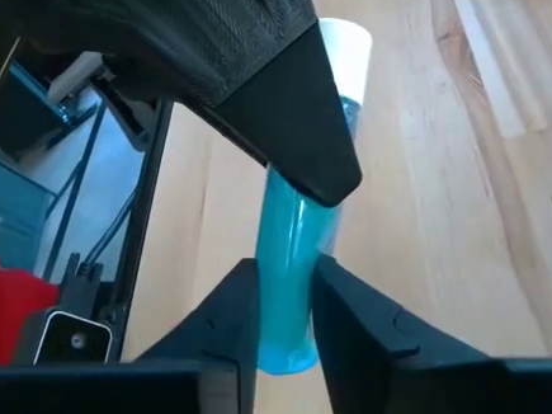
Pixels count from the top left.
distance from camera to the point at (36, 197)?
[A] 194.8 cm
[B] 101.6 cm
[A] 194.8 cm

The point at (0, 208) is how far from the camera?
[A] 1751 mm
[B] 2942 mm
[A] 1751 mm

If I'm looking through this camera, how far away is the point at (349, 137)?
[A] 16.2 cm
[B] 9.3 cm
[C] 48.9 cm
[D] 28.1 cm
[B] 9.3 cm

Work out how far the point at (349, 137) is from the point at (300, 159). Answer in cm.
1.3 cm

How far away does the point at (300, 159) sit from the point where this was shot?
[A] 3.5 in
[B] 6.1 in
[A] 3.5 in

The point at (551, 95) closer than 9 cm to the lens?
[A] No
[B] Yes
[A] No

